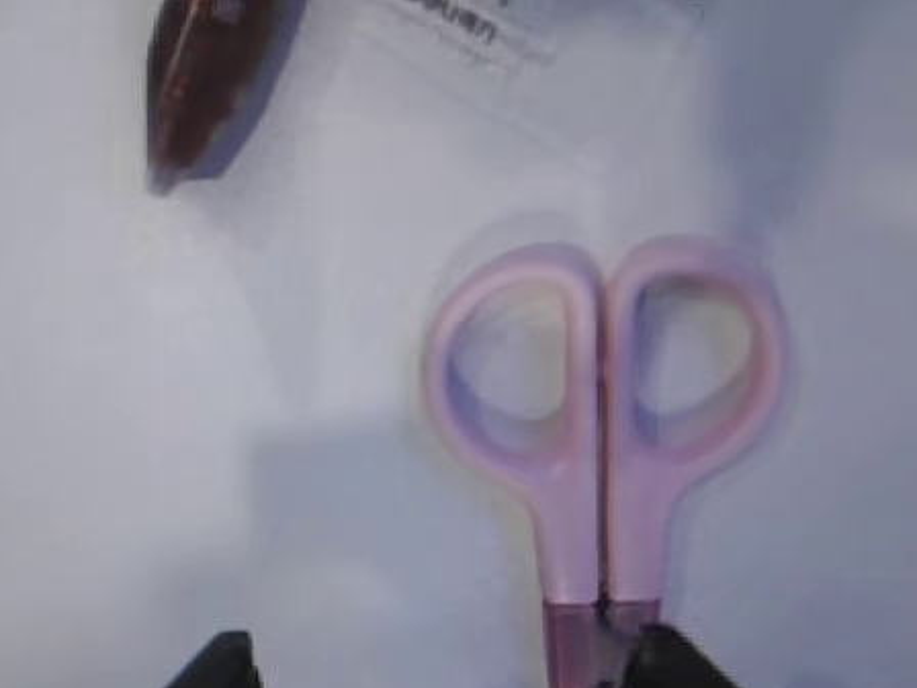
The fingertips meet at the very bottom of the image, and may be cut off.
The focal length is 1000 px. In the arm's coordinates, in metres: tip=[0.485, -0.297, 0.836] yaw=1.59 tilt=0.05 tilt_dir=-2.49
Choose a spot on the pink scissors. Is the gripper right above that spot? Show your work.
Pink scissors: at (604, 404)
Going straight down, the gripper lands at: (439, 506)
Offset right in the picture ≈ 0.024 m
Offset up in the picture ≈ 0.018 m
Picture right, in the arm's axes = (cos(yaw), sin(yaw)) = (cos(1.59), sin(1.59)) = (-0.019, 1.000)
Picture up, in the arm's axes = (-sin(yaw), cos(yaw)) = (-1.000, -0.019)
Move = offset right × picture right + offset up × picture up = 0.024 × (-0.019, 1.000) + 0.018 × (-1.000, -0.019) = (-0.018, 0.024) m
Target = tip + move = (0.485, -0.297) + (-0.018, 0.024) = (0.467, -0.273) m
Length of the move = √((-0.018)² + 0.024²) = 0.030 m
Lined up (within 0.02 m)? 0.030 ≥ 0.02, so no
